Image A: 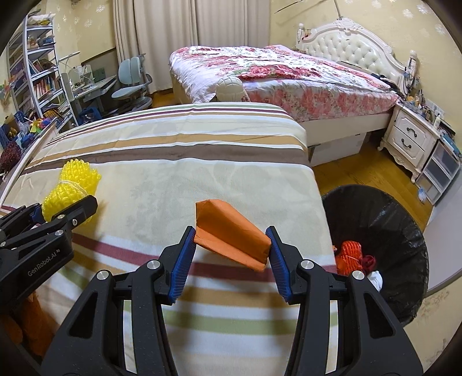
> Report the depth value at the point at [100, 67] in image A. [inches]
64.9 inches from the camera.
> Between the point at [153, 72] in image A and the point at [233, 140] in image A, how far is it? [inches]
Around 108.3 inches, point to point.
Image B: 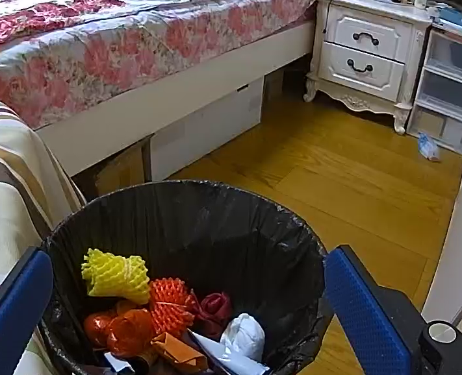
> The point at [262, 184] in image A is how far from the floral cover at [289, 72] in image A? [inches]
27.2 inches or so.
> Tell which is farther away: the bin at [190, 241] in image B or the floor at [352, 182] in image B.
The floor is the farther one.
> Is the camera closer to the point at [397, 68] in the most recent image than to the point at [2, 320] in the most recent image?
No
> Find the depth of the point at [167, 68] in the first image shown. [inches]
It's roughly 83.9 inches from the lens.
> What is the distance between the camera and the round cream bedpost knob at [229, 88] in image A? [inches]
Looks like 19.0 inches.
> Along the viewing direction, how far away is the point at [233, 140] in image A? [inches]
About 9.3 inches.
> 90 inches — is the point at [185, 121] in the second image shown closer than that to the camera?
Yes
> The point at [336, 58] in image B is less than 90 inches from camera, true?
Yes
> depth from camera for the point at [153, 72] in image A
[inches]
Around 82.5 inches.
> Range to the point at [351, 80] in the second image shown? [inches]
Estimated at 68.8 inches.
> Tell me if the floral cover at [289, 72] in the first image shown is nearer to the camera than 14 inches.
No
